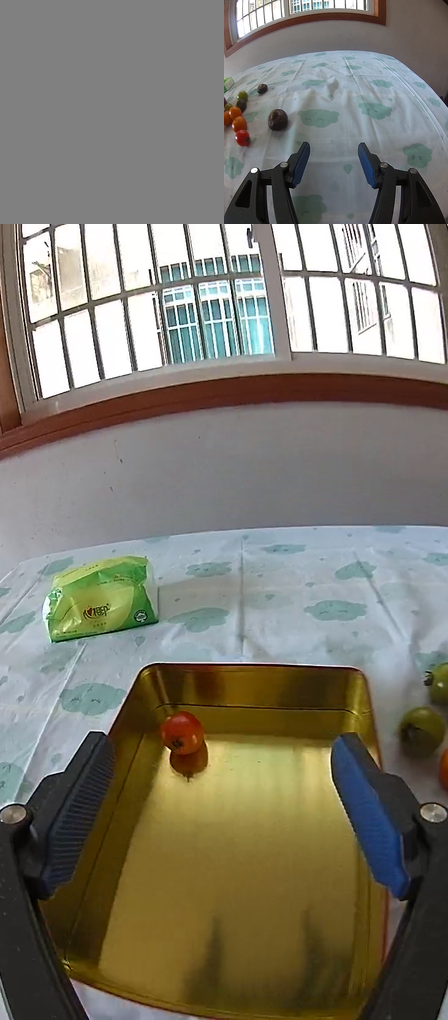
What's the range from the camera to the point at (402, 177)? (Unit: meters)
0.060 m
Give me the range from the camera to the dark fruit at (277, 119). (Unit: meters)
0.155 m
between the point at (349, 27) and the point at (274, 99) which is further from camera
the point at (349, 27)
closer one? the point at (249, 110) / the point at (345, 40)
the point at (249, 110)
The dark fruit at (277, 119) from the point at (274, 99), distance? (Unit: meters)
0.103 m
